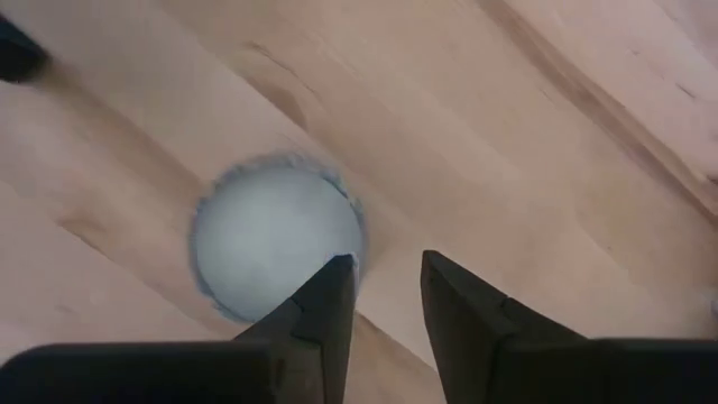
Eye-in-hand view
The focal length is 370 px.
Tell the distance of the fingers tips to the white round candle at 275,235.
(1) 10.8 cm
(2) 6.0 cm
2
